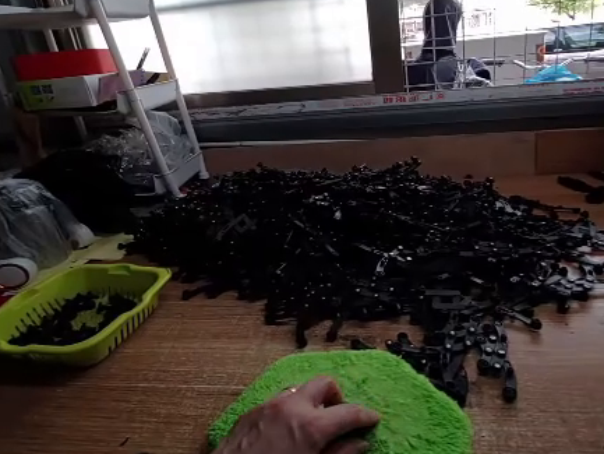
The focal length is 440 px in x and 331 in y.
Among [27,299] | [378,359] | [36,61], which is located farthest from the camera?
[36,61]

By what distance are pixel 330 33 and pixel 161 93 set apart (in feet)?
1.410

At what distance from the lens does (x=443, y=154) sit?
94.7 centimetres

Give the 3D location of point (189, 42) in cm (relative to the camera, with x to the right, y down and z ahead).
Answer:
(-27.5, -58.6, 96.0)

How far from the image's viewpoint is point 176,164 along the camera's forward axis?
0.916m

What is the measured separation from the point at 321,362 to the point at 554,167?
79.3cm

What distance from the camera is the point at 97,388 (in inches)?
20.04

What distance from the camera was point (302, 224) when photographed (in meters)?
0.647

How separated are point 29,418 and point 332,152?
736mm

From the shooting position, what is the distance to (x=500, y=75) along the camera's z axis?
171.5 cm

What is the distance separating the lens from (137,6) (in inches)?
29.93

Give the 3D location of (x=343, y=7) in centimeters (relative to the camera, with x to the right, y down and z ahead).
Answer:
(9.5, -65.4, 87.6)

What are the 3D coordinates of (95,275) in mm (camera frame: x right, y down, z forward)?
(-289, 85, 652)

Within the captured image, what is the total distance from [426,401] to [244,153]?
2.458 ft

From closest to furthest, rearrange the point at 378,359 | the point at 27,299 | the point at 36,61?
the point at 378,359 → the point at 27,299 → the point at 36,61

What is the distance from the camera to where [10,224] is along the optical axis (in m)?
0.699

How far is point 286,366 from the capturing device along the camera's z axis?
46.4cm

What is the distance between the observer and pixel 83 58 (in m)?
0.765

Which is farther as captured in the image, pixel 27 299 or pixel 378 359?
pixel 27 299

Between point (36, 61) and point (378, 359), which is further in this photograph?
point (36, 61)

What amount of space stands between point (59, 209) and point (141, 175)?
190mm

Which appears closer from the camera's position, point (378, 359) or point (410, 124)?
point (378, 359)

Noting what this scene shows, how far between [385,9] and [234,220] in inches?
25.20
